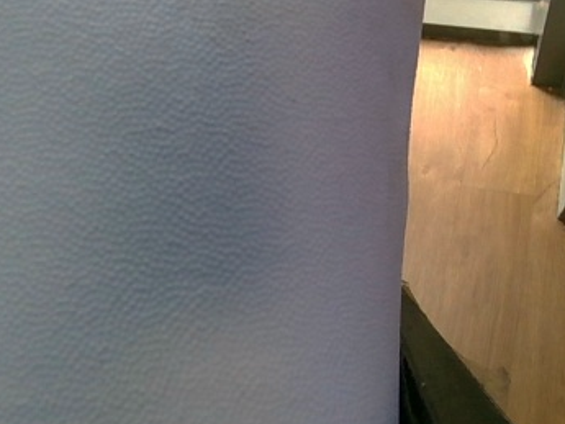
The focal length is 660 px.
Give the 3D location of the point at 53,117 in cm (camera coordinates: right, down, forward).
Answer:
(-2.1, -0.9, 6.0)

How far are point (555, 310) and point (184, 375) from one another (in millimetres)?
784

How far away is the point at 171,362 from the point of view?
6.2 centimetres

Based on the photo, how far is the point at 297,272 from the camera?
2.56 inches

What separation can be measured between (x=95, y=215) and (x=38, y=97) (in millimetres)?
12

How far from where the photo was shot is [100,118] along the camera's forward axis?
60mm

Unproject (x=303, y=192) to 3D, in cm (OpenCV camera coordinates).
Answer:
(0.2, -0.2, 6.5)

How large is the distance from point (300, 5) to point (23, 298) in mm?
38

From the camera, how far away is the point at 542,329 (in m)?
0.759

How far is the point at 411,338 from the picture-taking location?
0.081 metres

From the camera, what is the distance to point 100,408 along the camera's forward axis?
6.1 centimetres

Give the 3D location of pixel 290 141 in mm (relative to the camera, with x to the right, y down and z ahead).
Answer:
(1, -7, 64)

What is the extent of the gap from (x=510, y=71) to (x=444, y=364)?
0.985 metres

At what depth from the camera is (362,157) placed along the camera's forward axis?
0.220 ft

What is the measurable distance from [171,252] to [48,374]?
15 mm

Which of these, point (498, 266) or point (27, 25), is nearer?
point (27, 25)

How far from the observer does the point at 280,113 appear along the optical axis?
0.063 meters

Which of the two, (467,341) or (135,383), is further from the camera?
(467,341)

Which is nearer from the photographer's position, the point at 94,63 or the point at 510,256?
the point at 94,63

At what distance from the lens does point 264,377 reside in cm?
6.4
